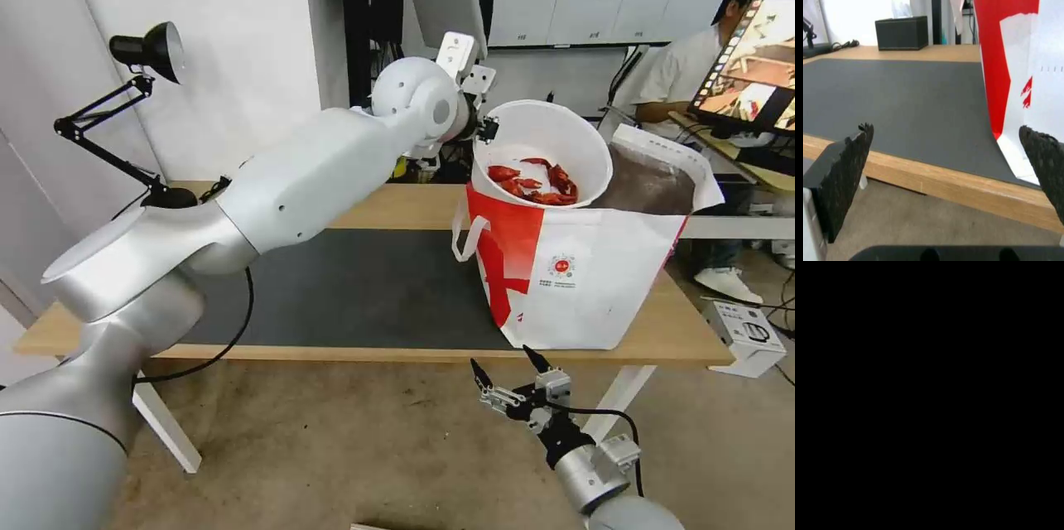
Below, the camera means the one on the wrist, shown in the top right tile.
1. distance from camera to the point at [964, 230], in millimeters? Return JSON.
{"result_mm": 1097}
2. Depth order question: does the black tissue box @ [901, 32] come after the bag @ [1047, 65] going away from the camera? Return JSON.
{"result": true}
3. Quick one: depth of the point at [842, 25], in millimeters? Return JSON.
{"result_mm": 949}
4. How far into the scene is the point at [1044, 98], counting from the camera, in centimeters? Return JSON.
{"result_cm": 17.2}
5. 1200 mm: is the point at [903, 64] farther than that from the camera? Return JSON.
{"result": false}
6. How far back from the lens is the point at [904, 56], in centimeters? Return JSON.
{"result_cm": 66.5}
